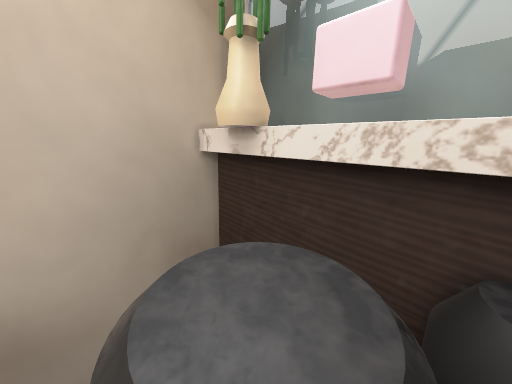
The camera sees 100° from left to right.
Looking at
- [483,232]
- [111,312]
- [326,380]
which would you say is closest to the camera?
[326,380]

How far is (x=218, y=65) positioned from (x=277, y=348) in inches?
43.91

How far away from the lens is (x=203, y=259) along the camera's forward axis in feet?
1.390

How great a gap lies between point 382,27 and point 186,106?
742mm

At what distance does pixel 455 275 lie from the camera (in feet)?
1.619

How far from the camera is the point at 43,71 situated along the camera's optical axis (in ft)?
2.025

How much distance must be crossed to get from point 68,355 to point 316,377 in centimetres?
102.1

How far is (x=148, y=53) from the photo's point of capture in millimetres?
800

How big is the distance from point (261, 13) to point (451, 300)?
902 millimetres

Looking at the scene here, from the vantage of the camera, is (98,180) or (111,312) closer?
(98,180)

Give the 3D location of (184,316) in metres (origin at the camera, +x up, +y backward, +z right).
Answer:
(-0.165, -0.286, -0.095)

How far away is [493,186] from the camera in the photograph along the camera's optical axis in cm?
43.2

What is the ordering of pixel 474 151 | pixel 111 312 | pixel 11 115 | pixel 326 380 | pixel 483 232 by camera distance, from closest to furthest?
pixel 326 380 < pixel 474 151 < pixel 483 232 < pixel 11 115 < pixel 111 312

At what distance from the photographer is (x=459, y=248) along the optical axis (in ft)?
1.581

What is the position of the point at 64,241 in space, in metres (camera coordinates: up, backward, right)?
(-0.165, -0.718, -0.640)

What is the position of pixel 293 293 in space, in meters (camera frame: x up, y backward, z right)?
(-0.158, -0.334, 0.058)

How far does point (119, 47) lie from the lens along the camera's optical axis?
734mm

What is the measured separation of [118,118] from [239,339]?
822 mm

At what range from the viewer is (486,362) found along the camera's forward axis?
338 millimetres

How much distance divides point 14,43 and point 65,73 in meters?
0.109

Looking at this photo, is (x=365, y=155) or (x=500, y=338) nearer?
(x=500, y=338)

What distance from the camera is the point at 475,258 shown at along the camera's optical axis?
466 millimetres

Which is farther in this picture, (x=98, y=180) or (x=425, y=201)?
(x=98, y=180)
